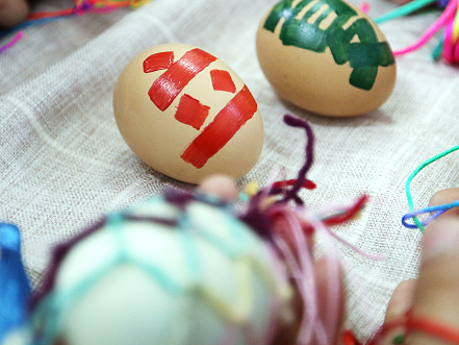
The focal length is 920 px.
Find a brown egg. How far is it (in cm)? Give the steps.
Pixel: (187, 114)
Endpoints: (122, 71), (256, 159)
Apparent span = √((256 - 122)² + (159 - 71)²) = 160 px
Physical span ≈ 5.0 cm
Depth = focal length × physical span / apparent span = 920 × 5.0 / 160 = 28.8 cm
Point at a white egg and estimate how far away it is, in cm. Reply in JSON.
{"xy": [163, 309], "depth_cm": 19.4}
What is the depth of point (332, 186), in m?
0.296
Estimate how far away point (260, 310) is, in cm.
20.3
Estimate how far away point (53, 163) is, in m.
0.305
